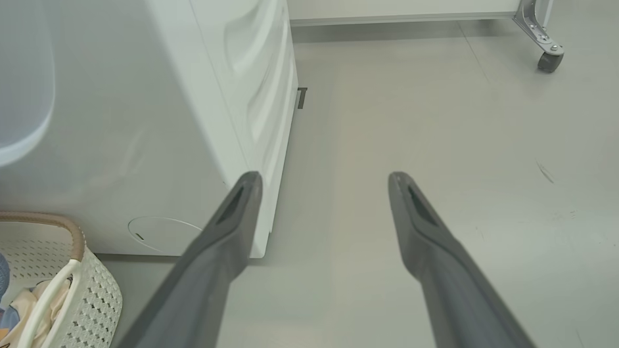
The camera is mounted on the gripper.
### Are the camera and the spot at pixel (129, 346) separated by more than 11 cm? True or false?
false

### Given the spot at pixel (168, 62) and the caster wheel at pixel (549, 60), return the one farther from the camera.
the caster wheel at pixel (549, 60)

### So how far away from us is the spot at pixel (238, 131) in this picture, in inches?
13.7 in

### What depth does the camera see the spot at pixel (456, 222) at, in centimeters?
49.4 cm

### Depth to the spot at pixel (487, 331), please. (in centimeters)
6.2 cm

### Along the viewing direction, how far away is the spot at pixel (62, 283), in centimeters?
30.9 cm

